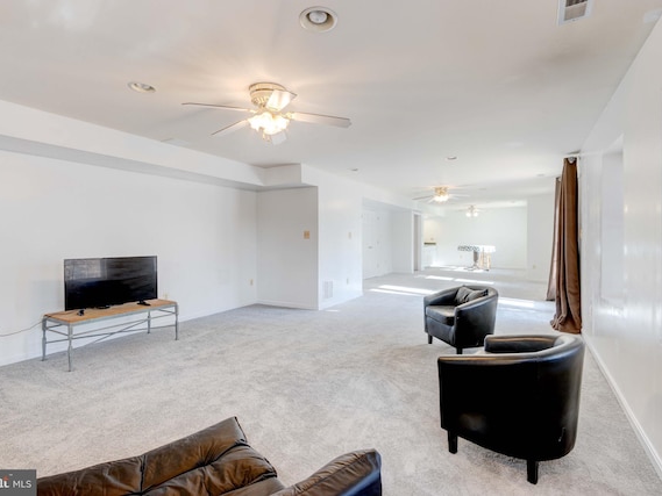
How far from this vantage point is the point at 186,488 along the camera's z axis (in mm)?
1314

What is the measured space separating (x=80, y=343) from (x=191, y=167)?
8.45 feet

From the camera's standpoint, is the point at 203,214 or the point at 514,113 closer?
the point at 514,113

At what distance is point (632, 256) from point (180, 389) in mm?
3568

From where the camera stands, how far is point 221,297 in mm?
6030

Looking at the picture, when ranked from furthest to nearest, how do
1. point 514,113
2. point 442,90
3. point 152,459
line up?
point 514,113 > point 442,90 > point 152,459

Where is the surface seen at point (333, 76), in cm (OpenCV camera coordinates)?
(2, -130, 264)

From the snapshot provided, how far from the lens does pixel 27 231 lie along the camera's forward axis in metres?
3.72

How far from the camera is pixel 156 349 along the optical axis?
13.2 ft

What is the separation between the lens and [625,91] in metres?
2.63

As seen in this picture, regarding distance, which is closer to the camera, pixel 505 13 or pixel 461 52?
pixel 505 13

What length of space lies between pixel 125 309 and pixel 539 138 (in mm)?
5326

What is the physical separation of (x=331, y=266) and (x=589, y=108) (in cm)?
438

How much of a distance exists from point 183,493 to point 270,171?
5.17 meters

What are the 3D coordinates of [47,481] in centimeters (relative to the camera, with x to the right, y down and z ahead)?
(-109, 89, 132)

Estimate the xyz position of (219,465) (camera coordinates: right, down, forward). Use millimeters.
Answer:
(-472, 918, 1465)

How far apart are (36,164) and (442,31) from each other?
4249 mm

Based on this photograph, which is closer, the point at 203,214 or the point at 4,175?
the point at 4,175

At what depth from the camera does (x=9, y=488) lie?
129 cm

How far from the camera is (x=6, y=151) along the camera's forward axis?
3.57 meters

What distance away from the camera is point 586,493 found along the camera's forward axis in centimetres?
179

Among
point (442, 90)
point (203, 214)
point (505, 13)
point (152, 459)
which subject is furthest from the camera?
point (203, 214)

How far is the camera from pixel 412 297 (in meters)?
7.21
